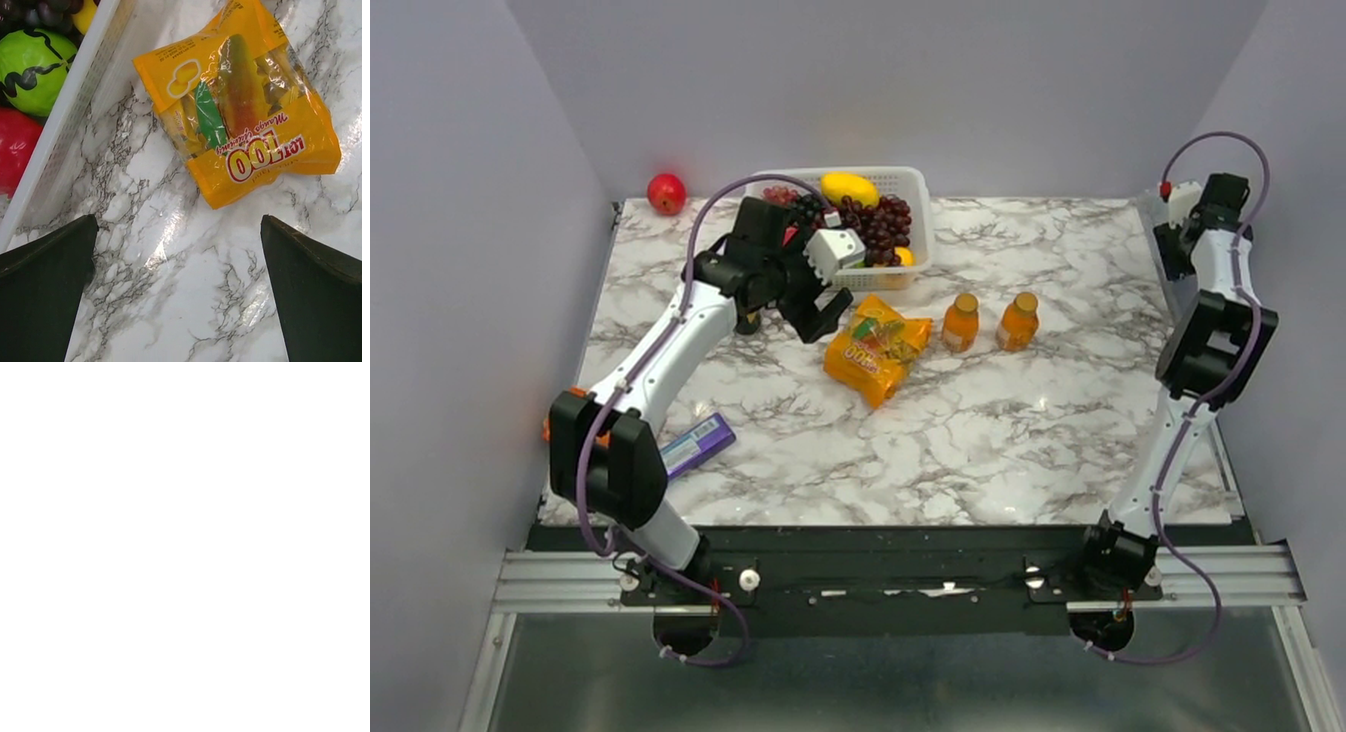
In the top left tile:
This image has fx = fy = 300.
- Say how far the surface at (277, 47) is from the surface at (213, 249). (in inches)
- 8.4 inches
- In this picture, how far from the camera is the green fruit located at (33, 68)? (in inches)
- 10.0 inches
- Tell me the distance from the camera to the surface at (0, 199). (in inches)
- 13.2 inches
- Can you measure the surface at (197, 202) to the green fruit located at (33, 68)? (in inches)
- 7.9 inches
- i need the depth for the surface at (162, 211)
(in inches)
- 13.1 inches
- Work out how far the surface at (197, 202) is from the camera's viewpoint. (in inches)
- 12.8 inches
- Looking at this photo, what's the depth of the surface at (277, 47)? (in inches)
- 10.2 inches
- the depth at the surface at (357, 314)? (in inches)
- 2.5 inches
